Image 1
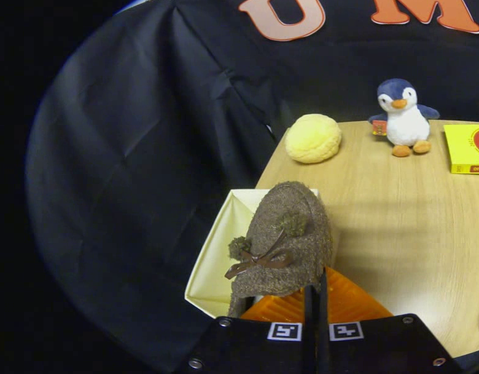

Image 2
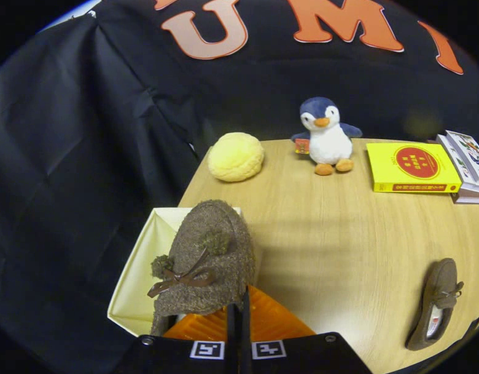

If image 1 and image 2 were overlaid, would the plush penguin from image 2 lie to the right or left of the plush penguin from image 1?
left

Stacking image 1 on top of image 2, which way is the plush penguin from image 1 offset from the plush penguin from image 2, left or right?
right

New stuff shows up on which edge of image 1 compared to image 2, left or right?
left

